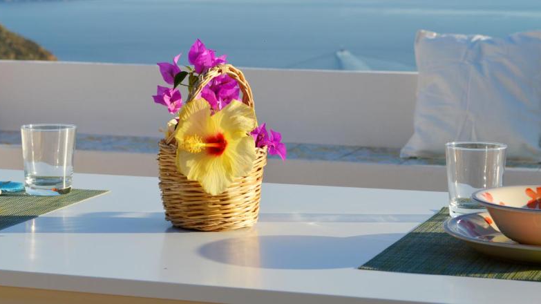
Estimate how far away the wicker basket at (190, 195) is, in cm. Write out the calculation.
Endpoints: (219, 68), (217, 231)
Actual size ≈ 19.3 cm
Size in the image = √((219 − 217)² + (231 − 68)²) = 163 px
Focal length ≈ 1900 px
Depth = focal length × actual size / size in the image = 1900 × 19.3 / 163 = 225.0 cm
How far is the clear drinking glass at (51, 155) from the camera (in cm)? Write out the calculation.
Endpoints: (48, 123), (48, 195)
Actual size ≈ 9.2 cm
Size in the image = 195 − 123 = 72 px
Depth = focal length × actual size / size in the image = 1900 × 9.2 / 72 = 242.8 cm
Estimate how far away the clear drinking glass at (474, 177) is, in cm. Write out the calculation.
Endpoints: (475, 141), (475, 212)
Actual size ≈ 8.3 cm
Size in the image = 212 − 141 = 71 px
Depth = focal length × actual size / size in the image = 1900 × 8.3 / 71 = 222.1 cm
